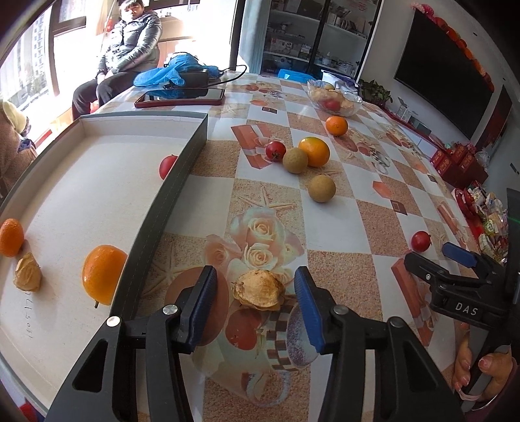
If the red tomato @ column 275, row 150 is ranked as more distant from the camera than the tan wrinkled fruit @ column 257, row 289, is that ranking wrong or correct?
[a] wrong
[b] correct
b
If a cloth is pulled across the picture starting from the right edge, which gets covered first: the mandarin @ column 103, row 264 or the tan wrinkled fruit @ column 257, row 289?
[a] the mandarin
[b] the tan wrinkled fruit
b
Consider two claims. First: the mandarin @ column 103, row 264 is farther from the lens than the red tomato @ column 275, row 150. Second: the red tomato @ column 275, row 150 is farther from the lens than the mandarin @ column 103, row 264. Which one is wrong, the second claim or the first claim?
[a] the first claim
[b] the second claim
a
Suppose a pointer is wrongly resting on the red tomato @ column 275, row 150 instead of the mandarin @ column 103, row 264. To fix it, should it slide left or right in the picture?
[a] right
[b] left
b
